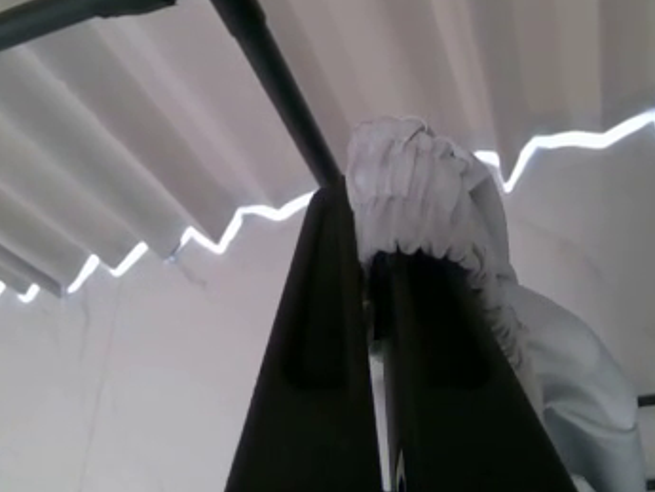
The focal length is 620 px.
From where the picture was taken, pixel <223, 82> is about 1.26 m away.
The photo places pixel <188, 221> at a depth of 1.61 m.
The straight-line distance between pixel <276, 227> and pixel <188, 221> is 0.24 m.
